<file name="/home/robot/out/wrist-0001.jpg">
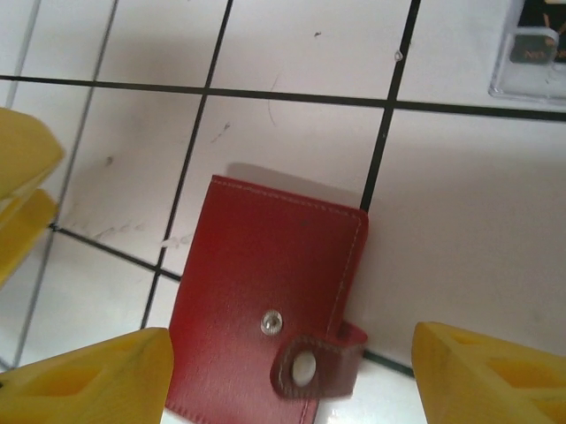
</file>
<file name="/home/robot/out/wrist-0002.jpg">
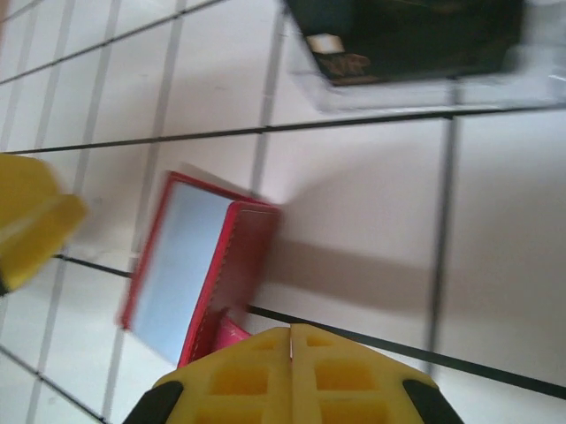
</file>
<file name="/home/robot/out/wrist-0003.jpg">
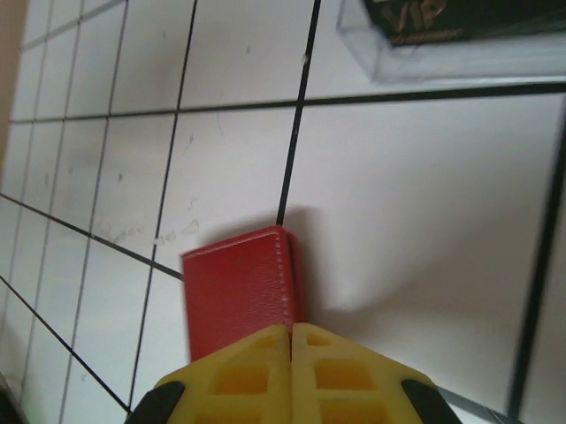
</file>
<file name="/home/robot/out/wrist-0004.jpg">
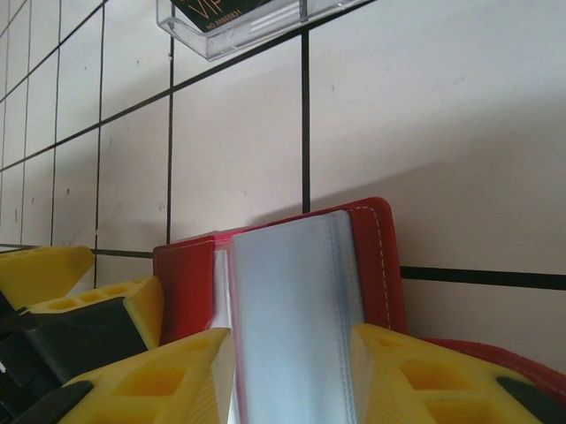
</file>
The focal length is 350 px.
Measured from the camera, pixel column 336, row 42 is 13.7cm away.
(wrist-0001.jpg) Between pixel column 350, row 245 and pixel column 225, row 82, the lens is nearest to pixel column 350, row 245.
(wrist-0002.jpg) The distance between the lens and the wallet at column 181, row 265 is 19.7cm.
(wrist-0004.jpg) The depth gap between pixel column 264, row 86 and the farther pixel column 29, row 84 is 24.1cm.
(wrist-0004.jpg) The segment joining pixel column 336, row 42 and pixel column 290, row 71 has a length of 2.4cm.
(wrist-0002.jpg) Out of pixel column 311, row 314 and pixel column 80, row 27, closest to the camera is pixel column 311, row 314.
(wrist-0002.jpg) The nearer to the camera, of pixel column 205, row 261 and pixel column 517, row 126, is pixel column 517, row 126.
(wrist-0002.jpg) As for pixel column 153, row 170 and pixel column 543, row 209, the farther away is pixel column 153, row 170.
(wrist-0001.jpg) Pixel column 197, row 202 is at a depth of 18.1cm.
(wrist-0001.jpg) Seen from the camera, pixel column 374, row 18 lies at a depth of 15.2cm.
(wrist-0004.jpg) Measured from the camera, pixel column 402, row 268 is 11.6cm away.
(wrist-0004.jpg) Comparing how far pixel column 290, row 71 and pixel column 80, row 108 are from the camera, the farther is pixel column 80, row 108.
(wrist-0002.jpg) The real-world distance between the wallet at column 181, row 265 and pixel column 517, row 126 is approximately 17.2cm.
